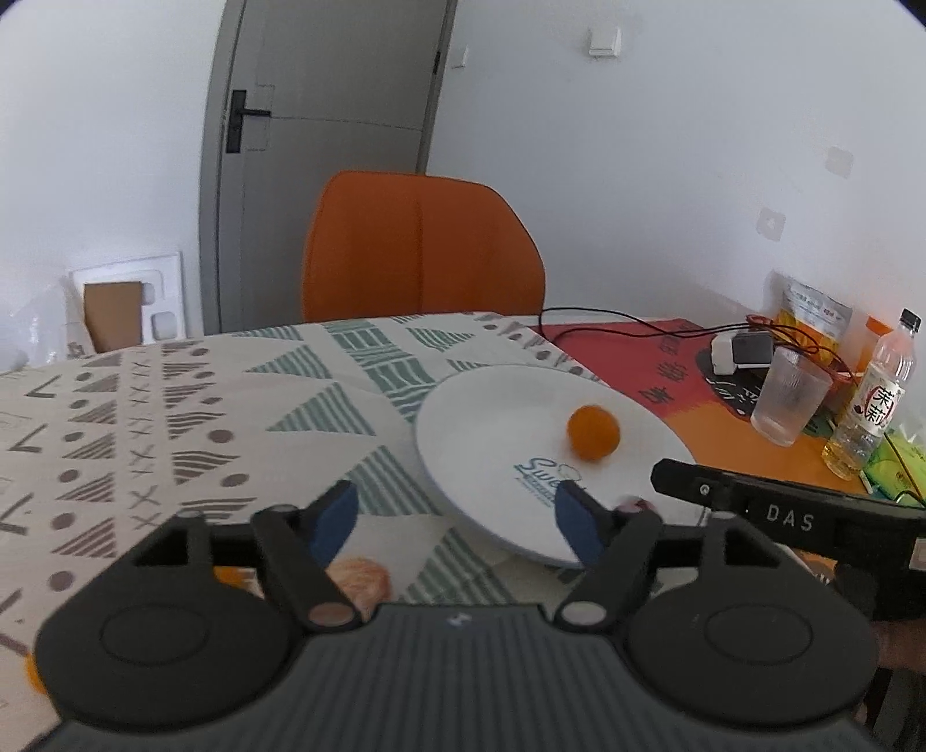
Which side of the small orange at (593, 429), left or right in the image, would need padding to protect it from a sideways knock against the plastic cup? right
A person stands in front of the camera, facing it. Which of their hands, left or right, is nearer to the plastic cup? left
